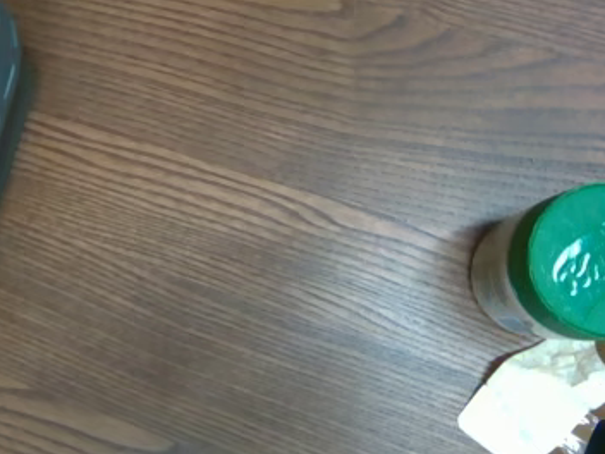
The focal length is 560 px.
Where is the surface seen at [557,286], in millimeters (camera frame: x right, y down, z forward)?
(103, 24, 236)

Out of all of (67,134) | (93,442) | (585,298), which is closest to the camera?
(585,298)

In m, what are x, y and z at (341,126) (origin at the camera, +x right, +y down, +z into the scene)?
(0.022, -0.059, 0.339)

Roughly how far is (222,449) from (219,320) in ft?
0.239

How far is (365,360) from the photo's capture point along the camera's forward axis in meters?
0.315

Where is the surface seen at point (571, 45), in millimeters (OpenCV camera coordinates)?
(154, -105, 345)

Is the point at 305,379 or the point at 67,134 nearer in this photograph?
the point at 305,379

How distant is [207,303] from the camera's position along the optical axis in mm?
321

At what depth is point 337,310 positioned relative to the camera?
1.049 feet

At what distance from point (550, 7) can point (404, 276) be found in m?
0.181

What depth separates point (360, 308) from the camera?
0.320 metres

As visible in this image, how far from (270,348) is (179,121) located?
14.8 cm

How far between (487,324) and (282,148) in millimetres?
153

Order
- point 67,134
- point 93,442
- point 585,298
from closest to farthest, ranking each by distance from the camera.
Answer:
1. point 585,298
2. point 93,442
3. point 67,134

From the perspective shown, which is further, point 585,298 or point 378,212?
point 378,212

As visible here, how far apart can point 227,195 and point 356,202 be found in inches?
2.98

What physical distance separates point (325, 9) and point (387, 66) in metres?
0.053

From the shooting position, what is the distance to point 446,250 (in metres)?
0.325

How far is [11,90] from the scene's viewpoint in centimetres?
30.1

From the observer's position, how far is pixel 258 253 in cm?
32.6

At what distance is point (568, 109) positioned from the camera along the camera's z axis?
33.9cm

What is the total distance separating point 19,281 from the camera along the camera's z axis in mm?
325
